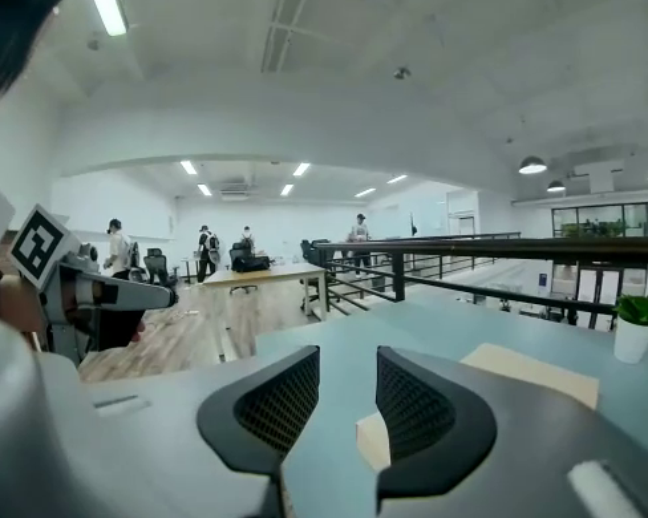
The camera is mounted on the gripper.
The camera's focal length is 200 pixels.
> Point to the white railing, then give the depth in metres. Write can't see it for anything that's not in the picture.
can't see it
> Find the dark railing and give the pixel. Write can't see it for anything that's not in the picture.
(519,250)
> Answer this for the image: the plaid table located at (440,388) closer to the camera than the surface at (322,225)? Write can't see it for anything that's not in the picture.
can't see it
